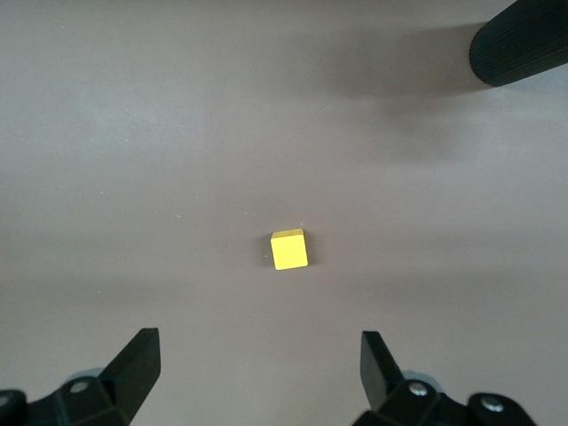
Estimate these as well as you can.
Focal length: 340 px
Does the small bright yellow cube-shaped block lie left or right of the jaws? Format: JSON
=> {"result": "right"}
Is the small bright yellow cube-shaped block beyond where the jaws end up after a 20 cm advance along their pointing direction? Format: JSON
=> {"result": true}
